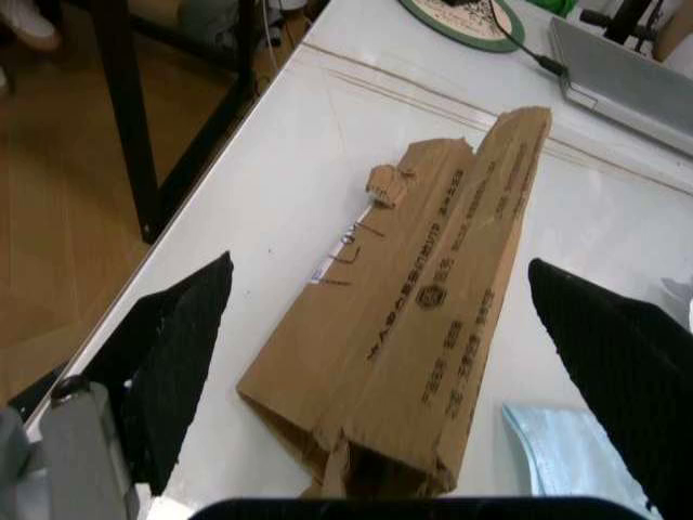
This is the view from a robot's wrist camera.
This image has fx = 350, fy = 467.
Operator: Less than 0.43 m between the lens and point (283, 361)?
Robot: yes
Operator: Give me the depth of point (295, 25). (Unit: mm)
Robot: Approximately 2002 mm.
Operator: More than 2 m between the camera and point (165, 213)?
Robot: no
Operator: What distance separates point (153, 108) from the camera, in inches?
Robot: It's 55.4 in away.
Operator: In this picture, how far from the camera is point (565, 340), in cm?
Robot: Roughly 10.3 cm from the viewpoint.
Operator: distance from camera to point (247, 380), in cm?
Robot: Approximately 17.5 cm.
